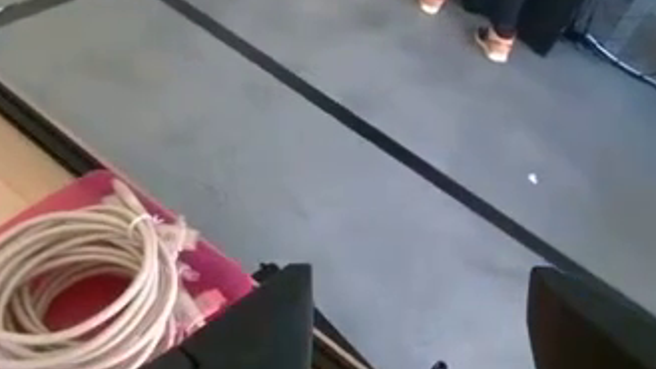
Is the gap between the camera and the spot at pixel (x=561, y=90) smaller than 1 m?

no

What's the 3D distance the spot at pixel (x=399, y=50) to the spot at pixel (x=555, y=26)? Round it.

approximately 0.8 m

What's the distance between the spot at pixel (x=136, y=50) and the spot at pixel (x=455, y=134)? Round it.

approximately 1.1 m

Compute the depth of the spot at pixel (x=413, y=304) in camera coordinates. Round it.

approximately 1.7 m

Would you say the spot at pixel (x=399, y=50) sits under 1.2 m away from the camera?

no

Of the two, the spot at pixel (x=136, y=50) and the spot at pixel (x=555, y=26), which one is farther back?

the spot at pixel (x=555, y=26)

